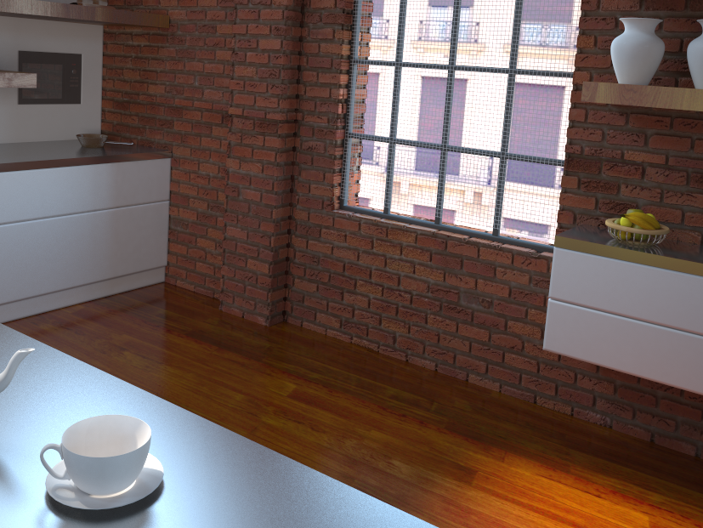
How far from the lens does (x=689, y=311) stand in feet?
9.13

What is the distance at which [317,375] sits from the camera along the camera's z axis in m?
3.68

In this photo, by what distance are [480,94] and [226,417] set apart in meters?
4.74

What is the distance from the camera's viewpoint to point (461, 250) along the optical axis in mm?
3637

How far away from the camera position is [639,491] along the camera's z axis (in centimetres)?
292

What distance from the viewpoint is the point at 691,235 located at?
3.04m

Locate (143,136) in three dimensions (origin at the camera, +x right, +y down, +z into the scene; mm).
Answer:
(-1366, -831, 4803)

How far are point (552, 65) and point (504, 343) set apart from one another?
3919 mm

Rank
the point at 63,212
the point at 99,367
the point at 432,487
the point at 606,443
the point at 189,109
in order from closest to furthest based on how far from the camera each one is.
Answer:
the point at 432,487 < the point at 606,443 < the point at 99,367 < the point at 63,212 < the point at 189,109

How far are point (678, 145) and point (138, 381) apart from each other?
2.53 meters

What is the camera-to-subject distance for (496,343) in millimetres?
3623

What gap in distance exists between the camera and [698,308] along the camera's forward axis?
9.06 ft

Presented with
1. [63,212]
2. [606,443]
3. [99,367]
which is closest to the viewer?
[606,443]

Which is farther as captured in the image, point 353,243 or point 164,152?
point 164,152

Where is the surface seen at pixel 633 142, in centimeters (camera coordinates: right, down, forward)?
(117, -50, 309)

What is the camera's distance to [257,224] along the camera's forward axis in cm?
418

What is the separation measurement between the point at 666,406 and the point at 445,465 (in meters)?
1.00

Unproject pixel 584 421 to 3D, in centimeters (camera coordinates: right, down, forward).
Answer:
(102, 68, 344)

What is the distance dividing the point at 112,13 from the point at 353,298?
7.00 ft

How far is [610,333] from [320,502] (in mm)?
2171

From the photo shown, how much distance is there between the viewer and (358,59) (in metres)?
3.83

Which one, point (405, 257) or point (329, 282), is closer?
point (405, 257)

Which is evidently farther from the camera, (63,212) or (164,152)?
(164,152)
